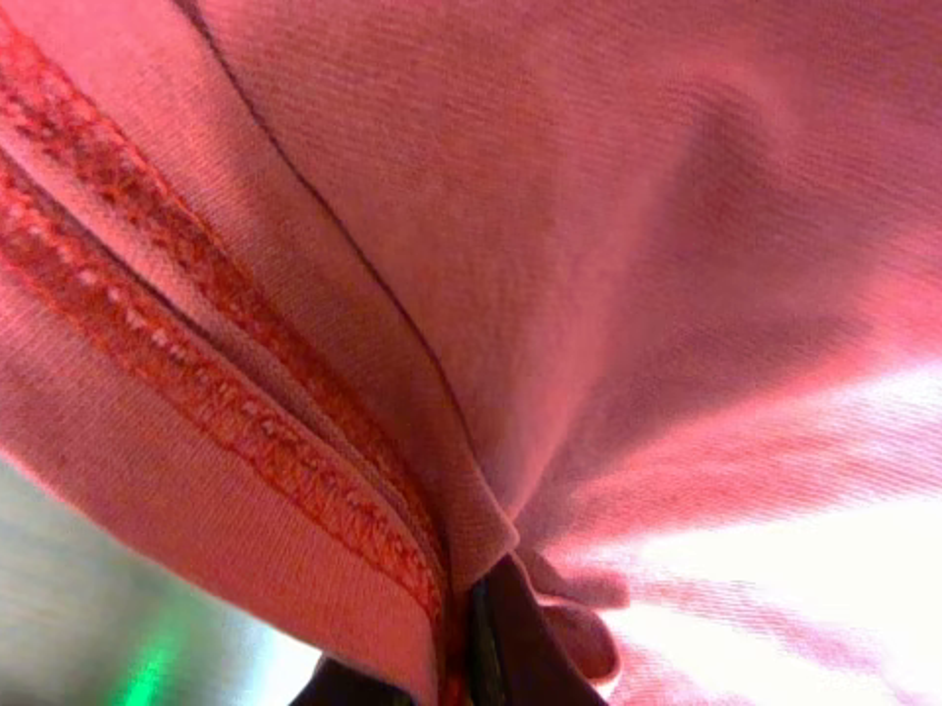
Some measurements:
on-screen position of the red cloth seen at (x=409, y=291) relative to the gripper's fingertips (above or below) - above
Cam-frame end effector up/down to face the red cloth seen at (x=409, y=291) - up
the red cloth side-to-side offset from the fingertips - 4 mm to the left
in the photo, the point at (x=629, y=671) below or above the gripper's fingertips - below
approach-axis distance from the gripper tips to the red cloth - 12 mm
